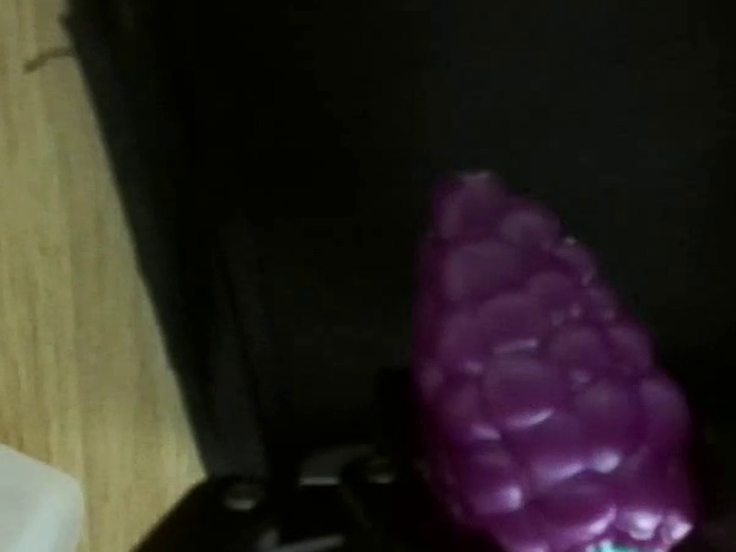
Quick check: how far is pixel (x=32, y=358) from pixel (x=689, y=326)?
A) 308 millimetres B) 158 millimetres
B
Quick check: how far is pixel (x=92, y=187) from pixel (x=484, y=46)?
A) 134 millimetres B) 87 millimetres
B
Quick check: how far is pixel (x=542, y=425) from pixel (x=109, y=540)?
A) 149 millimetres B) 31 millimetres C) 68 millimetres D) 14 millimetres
A
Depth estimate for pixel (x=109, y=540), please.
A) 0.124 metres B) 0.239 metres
B
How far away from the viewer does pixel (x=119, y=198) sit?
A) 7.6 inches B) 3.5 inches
A
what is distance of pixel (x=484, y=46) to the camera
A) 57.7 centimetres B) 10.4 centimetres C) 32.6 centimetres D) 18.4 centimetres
D
